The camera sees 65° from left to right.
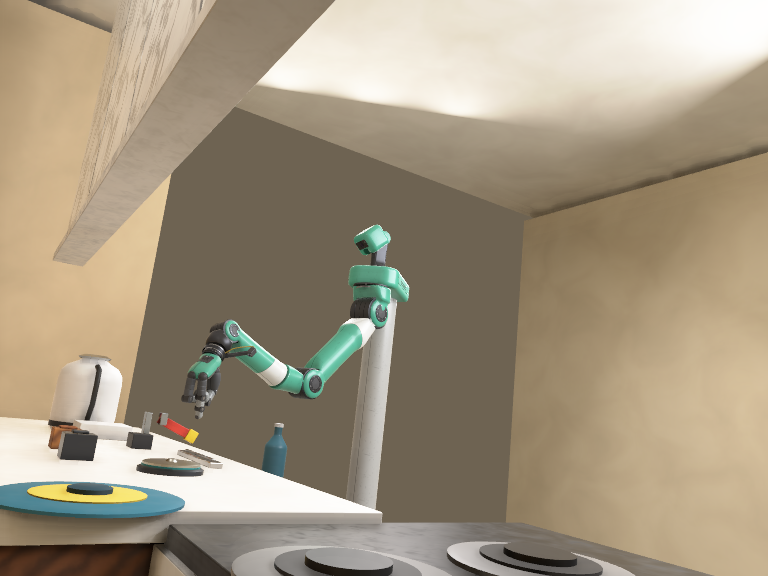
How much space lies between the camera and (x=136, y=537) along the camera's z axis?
0.759 m

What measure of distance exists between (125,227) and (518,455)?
293.9cm

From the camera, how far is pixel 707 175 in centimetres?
345.3

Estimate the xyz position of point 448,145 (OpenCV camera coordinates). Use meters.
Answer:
(0.385, -0.851, 3.626)

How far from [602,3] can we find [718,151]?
1.486m

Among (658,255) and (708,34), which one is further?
(658,255)

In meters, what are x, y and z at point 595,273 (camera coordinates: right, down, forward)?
(1.384, -0.095, 3.969)

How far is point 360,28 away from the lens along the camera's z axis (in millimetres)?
2616

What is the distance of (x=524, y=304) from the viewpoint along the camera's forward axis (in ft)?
14.593

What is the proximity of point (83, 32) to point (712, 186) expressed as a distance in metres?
3.313

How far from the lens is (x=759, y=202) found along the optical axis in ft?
10.428

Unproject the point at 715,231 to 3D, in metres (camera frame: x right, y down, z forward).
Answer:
(1.828, -0.312, 3.346)

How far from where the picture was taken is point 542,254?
14.431ft

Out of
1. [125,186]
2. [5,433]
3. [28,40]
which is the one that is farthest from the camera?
[28,40]

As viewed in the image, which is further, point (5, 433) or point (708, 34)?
point (708, 34)

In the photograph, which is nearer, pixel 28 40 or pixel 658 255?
pixel 28 40

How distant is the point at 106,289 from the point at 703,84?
9.219 feet

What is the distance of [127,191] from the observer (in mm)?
1320

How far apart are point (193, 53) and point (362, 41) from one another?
2.109m

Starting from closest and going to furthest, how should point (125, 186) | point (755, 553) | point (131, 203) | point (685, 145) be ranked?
point (125, 186)
point (131, 203)
point (755, 553)
point (685, 145)

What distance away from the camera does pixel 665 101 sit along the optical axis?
2918 mm

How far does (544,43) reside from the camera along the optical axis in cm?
258.3

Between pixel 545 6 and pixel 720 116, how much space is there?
123.9 centimetres
